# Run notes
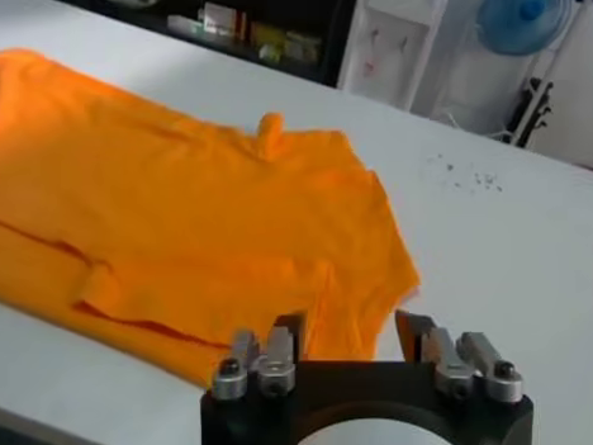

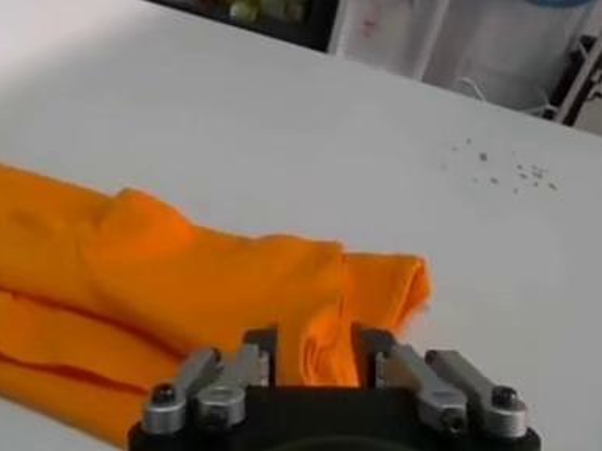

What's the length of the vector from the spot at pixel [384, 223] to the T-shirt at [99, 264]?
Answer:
21 centimeters
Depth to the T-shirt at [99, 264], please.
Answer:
29 centimeters
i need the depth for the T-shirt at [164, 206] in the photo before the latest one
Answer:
39 centimeters
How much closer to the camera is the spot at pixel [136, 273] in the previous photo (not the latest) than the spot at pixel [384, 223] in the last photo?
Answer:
8 centimeters
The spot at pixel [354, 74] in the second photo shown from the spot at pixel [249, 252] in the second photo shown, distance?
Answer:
37 centimeters
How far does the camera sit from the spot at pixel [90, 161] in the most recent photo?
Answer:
38 centimeters
